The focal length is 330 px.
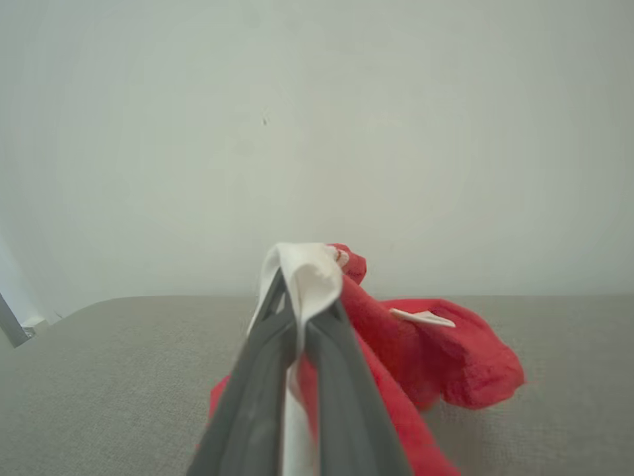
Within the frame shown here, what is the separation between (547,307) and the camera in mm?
340

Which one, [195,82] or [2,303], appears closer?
[195,82]

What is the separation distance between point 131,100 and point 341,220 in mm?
466

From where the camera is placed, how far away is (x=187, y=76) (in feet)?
1.91

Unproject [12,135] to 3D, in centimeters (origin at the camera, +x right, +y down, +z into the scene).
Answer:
(-72.3, -24.5, 74.9)

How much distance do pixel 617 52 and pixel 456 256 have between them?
32.4 centimetres

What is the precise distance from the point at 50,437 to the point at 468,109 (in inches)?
24.38

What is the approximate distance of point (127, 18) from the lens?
57.9cm

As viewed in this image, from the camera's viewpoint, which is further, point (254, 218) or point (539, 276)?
point (254, 218)

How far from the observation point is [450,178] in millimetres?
502

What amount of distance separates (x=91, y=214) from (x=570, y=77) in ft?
3.10

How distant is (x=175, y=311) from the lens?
47.9 centimetres

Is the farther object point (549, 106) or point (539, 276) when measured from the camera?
point (539, 276)

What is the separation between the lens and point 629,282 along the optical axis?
46.0 centimetres

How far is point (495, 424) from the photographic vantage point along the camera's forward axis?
0.21m

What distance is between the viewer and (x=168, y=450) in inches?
9.40

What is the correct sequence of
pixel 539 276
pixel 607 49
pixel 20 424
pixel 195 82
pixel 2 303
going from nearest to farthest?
pixel 20 424 → pixel 607 49 → pixel 539 276 → pixel 195 82 → pixel 2 303

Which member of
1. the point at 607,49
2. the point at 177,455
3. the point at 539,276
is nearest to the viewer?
the point at 177,455

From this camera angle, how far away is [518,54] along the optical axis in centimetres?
43.0

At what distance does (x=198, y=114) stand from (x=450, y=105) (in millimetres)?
426

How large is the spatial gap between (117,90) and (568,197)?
0.80 m

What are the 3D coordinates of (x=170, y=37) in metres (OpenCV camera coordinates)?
(-0.251, -0.344, 0.568)

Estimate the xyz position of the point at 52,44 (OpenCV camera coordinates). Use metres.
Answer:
(-0.524, -0.384, 0.637)
